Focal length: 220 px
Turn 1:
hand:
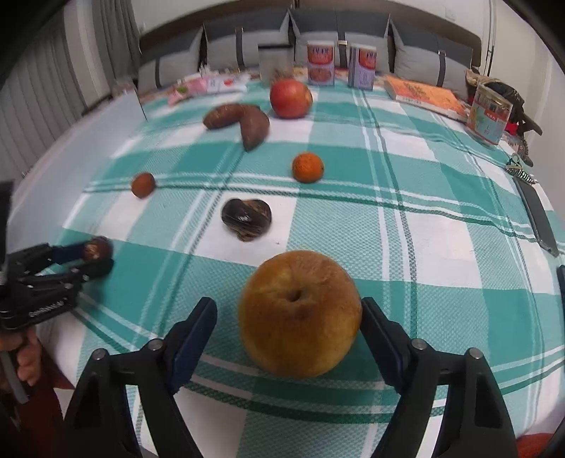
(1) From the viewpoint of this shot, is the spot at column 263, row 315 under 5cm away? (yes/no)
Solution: no
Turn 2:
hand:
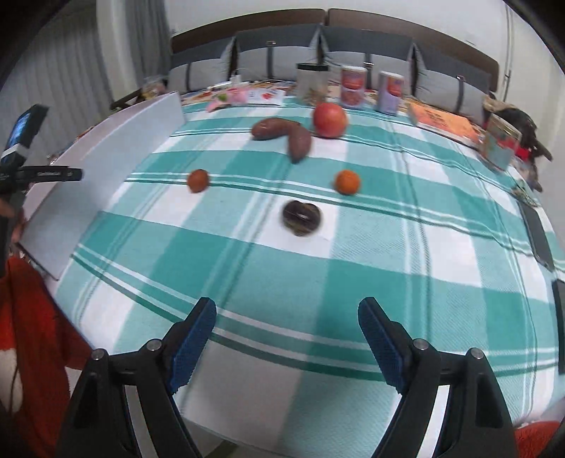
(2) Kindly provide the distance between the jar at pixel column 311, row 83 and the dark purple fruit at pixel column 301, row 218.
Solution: approx. 45.8cm
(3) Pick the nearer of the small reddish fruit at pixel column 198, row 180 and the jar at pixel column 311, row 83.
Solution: the small reddish fruit
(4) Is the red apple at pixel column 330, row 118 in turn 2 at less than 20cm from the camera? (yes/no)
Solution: no
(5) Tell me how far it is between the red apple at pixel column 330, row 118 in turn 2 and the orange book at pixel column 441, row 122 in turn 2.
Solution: approx. 37.2cm
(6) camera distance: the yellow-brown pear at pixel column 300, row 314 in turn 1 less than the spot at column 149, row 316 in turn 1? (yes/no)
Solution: yes
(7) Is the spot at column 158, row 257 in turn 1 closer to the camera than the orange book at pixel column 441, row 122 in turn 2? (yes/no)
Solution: yes
